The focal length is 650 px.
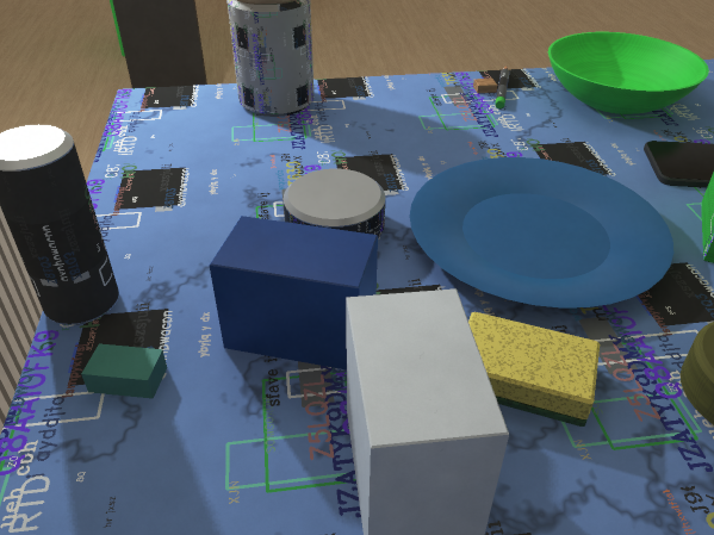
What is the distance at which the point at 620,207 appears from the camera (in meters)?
0.567

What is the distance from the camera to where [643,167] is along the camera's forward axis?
2.112 feet

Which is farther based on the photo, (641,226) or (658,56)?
(658,56)

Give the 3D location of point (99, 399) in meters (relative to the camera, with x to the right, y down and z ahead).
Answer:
(-0.164, 0.084, 0.416)

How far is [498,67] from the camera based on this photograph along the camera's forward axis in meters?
2.441

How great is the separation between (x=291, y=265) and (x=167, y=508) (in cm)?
15.4

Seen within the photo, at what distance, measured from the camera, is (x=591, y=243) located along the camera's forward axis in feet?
1.769

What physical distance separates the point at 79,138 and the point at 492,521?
1954 mm

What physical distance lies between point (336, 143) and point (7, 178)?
353 mm

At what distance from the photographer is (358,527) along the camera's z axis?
1.146 feet

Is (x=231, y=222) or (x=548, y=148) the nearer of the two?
(x=231, y=222)

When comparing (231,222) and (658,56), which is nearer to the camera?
(231,222)

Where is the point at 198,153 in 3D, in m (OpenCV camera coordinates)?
(-0.160, -0.116, 0.661)

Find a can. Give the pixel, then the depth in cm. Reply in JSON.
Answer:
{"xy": [53, 221], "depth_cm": 41.0}

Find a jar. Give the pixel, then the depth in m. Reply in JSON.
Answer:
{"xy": [272, 47], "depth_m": 0.670}

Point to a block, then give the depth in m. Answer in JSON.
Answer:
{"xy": [124, 371], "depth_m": 0.411}

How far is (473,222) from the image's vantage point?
1.845ft

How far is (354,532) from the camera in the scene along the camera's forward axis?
347mm

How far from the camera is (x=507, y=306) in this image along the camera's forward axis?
1.591ft

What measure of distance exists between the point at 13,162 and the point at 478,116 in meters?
0.494
